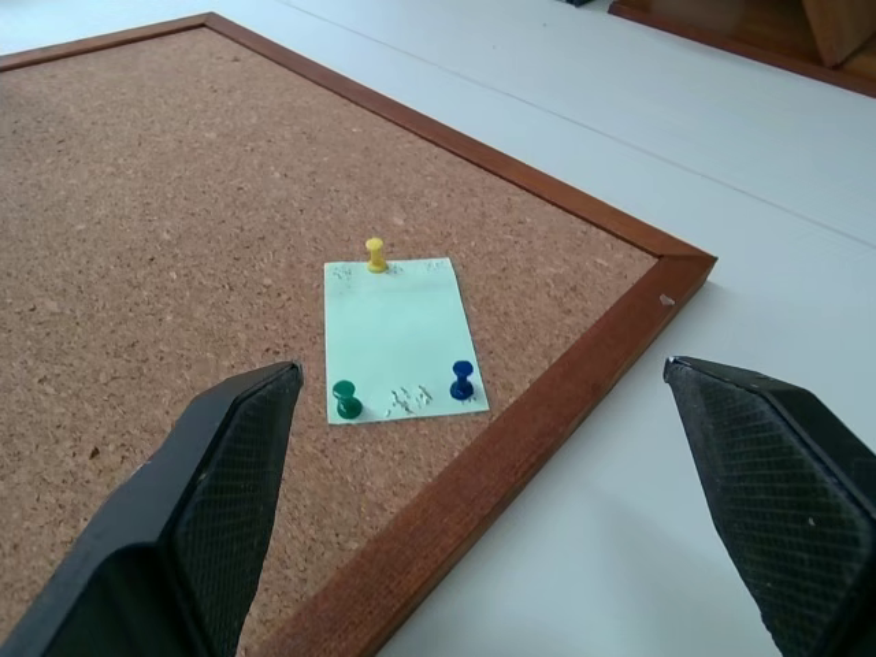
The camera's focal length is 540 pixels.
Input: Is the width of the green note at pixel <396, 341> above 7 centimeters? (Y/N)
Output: N.
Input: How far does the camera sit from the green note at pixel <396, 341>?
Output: The green note at pixel <396, 341> sits about 18.8 centimeters away.
